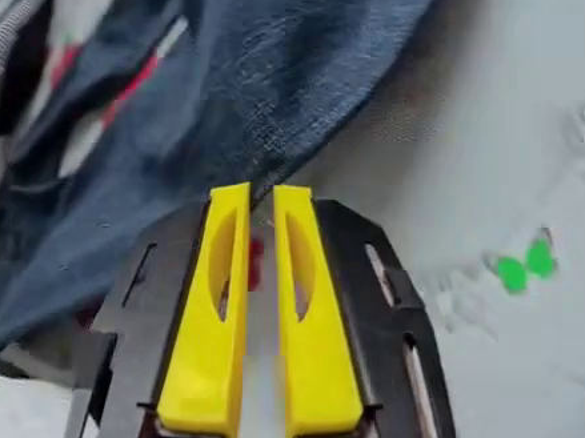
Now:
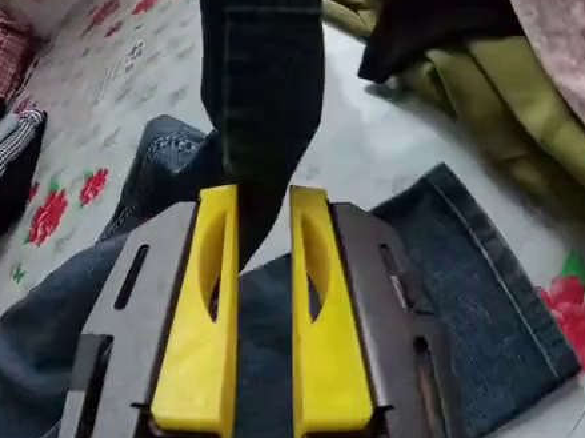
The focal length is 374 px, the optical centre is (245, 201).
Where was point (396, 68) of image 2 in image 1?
out of view
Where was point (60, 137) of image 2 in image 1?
out of view
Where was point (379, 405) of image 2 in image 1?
on the gripper
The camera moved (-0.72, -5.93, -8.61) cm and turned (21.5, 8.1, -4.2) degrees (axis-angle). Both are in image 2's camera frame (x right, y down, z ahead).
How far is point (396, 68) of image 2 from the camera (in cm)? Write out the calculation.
In image 1: out of view, so can't triangulate
Depth: about 35.4 cm
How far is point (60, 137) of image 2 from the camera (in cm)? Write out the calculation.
In image 1: out of view, so can't triangulate
Depth: about 89.7 cm
